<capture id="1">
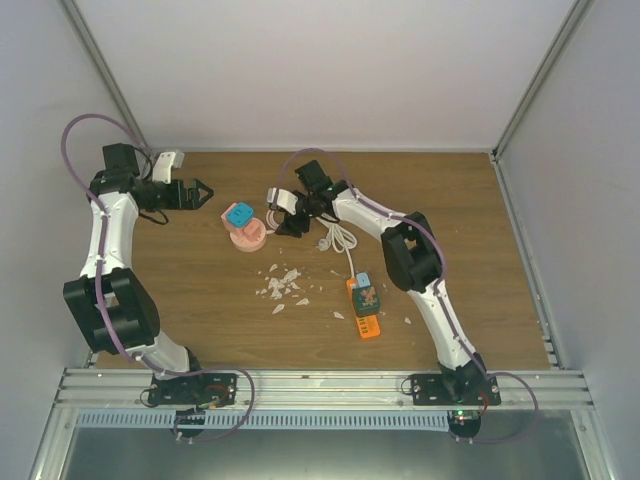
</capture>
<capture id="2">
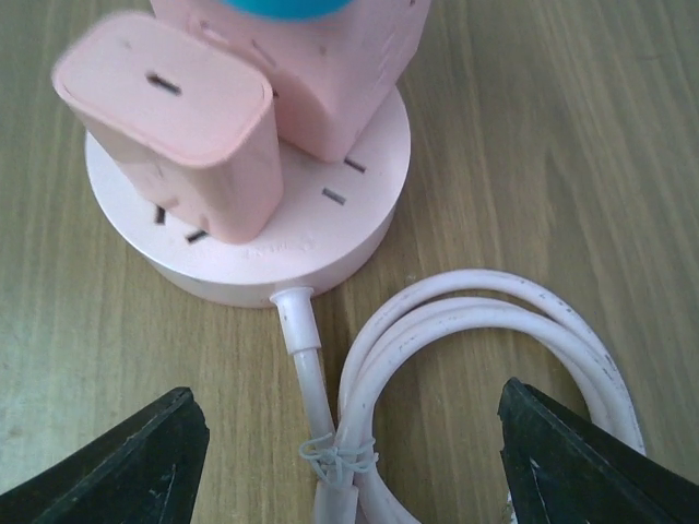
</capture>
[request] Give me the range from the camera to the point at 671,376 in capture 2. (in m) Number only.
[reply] 0.150
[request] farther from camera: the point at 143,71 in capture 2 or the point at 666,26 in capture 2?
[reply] point at 666,26 in capture 2
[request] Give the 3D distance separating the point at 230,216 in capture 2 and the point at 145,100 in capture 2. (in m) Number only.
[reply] 0.031
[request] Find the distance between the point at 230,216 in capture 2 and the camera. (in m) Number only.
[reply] 0.105
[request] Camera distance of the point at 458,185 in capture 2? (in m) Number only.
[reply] 0.167
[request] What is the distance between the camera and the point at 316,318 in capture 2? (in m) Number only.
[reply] 0.147
